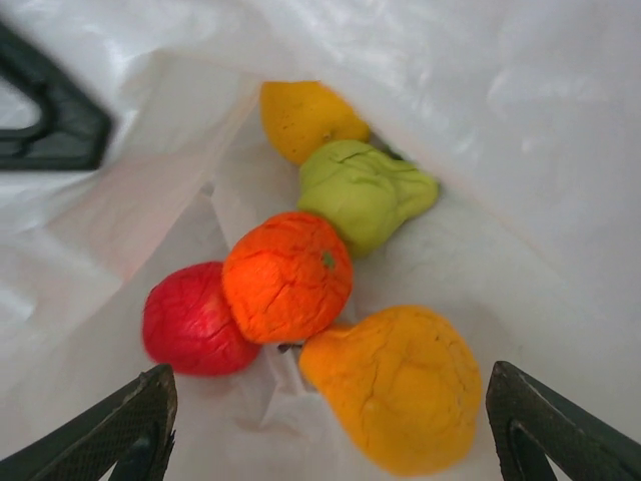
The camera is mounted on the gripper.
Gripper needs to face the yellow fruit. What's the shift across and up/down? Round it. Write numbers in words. left by two centimetres, up by four centimetres
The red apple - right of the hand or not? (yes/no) no
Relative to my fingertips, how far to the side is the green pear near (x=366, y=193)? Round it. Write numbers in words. right by two centimetres
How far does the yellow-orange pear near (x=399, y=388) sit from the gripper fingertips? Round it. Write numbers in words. six centimetres
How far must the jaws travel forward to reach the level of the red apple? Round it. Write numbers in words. eight centimetres
